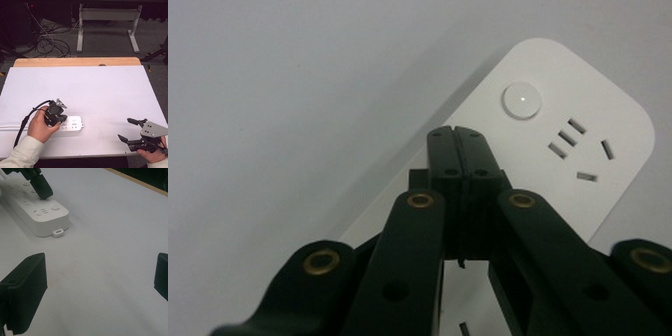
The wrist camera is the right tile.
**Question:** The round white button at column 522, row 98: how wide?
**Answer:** About 0.016 m across.

